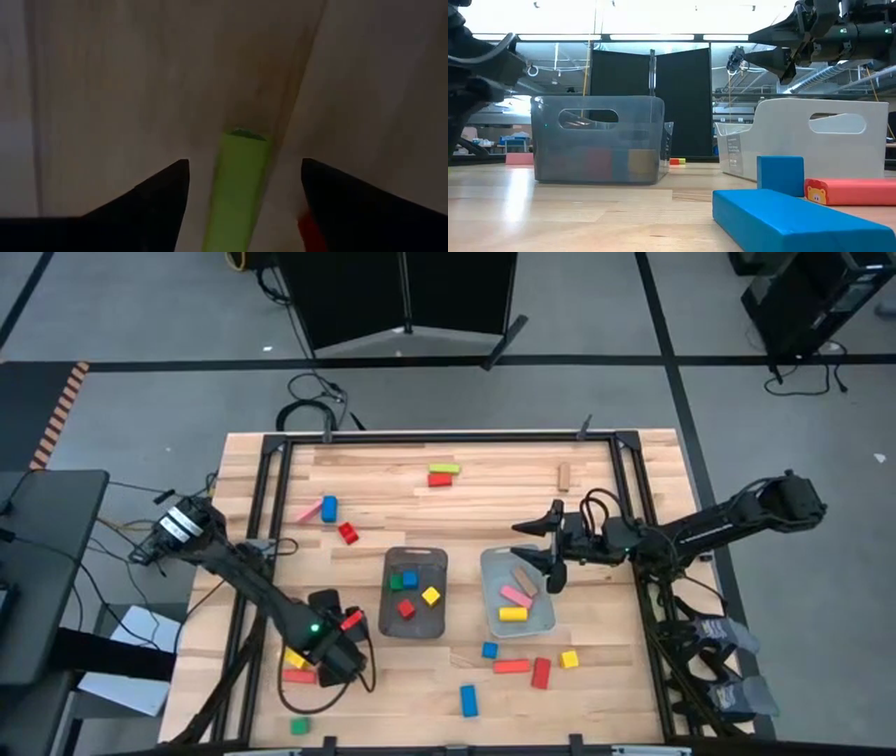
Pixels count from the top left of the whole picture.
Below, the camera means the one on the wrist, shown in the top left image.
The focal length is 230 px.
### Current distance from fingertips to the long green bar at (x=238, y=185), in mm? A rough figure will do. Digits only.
19

